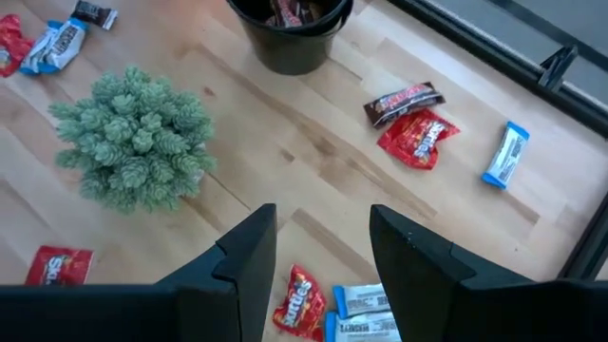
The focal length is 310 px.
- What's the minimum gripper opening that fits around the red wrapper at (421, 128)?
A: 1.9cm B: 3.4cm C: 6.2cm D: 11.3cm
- C: 6.2cm
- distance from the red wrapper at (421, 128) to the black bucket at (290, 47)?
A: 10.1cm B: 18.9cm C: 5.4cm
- B: 18.9cm
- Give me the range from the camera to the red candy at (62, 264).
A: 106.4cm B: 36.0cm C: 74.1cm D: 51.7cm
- B: 36.0cm
